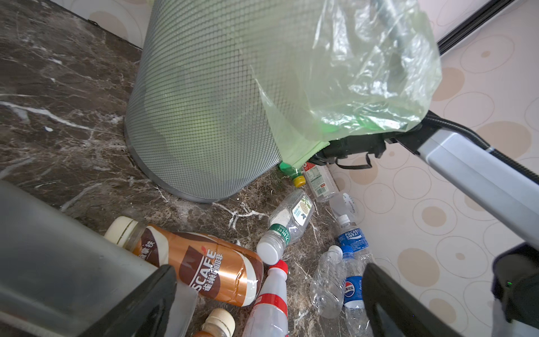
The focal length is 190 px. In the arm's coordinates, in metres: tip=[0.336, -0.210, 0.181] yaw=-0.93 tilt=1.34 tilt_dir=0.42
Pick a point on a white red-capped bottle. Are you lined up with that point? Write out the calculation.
White red-capped bottle: pixel (268, 317)
Going straight down, the gripper lands at: (145, 323)
Gap right in the image ~ 0.120 m
Gap up in the image ~ 0.010 m
Image right, in the arm's axes = (cos(yaw), sin(yaw)) = (cos(-0.93), sin(-0.93)) = (0.598, -0.802)
Image up, in the arm's axes = (-sin(yaw), cos(yaw)) = (0.802, 0.598)
Move = gap right * image right + gap up * image up = 0.120 * (0.598, -0.802) + 0.010 * (0.802, 0.598) = (0.080, -0.090) m
Target = tip + move = (0.336, -0.210) + (0.080, -0.090) = (0.416, -0.300) m
Distance to move = sqrt(0.080**2 + (-0.090)**2) = 0.120 m
Lined up (within 0.02 m)? 0.120 >= 0.02, so no
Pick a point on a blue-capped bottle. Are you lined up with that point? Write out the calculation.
Blue-capped bottle: pixel (358, 325)
Going straight down, the gripper lands at: (145, 323)
Gap right in the image ~ 0.362 m
Gap up in the image ~ 0.022 m
Image right, in the arm's axes = (cos(yaw), sin(yaw)) = (cos(-0.93), sin(-0.93)) = (0.598, -0.802)
Image up, in the arm's axes = (-sin(yaw), cos(yaw)) = (0.802, 0.598)
Move = gap right * image right + gap up * image up = 0.362 * (0.598, -0.802) + 0.022 * (0.802, 0.598) = (0.234, -0.277) m
Target = tip + move = (0.336, -0.210) + (0.234, -0.277) = (0.570, -0.487) m
Distance to move = sqrt(0.234**2 + (-0.277)**2) = 0.363 m
Lined up (within 0.02 m)? 0.363 >= 0.02, so no
